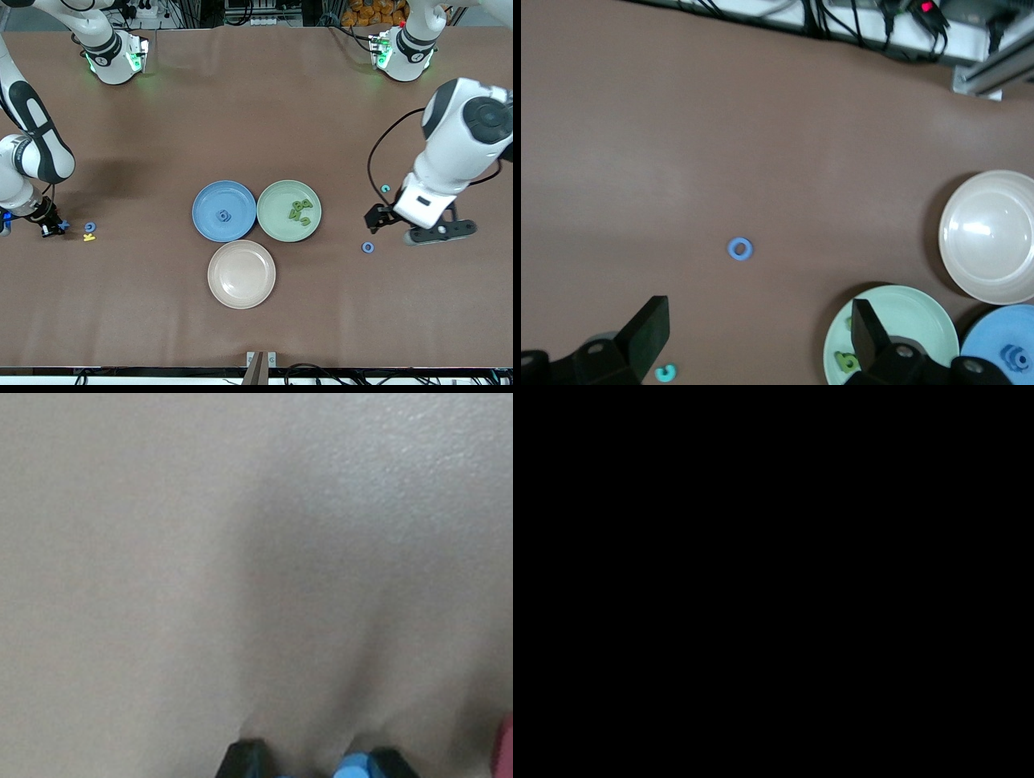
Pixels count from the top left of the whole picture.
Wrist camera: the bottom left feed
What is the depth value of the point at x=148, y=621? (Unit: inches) 6.4 in
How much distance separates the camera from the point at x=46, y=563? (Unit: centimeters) 16.8 cm
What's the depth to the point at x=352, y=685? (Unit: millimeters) 152 mm
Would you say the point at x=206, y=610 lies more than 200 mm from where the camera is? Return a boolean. false
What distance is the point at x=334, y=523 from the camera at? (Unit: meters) 0.149 m
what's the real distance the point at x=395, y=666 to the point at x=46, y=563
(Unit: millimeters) 90 mm
